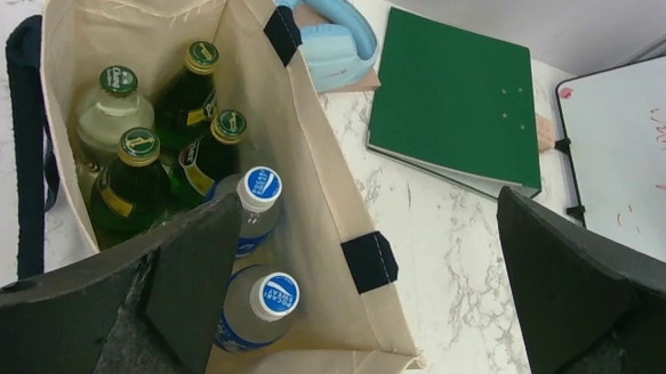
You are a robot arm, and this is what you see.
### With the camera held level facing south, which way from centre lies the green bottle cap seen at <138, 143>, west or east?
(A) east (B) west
(A) east

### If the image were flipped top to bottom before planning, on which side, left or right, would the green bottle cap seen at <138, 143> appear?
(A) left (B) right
(A) left

